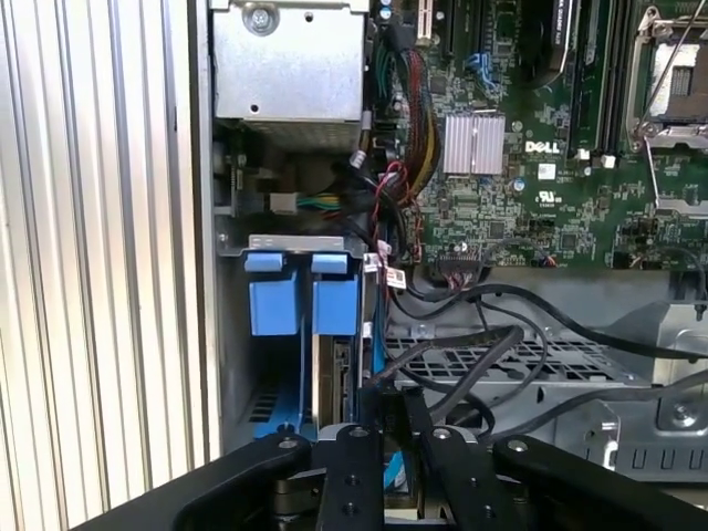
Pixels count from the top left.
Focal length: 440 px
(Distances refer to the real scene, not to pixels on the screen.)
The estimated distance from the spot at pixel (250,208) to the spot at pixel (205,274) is 0.042 metres.
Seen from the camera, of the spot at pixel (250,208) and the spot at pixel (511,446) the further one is the spot at pixel (250,208).
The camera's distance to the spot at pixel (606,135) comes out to 0.319 metres.
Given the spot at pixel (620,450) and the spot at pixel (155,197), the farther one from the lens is the spot at pixel (155,197).
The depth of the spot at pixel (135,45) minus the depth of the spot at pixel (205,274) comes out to 0.138 metres.
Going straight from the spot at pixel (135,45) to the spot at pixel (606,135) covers 0.362 metres.
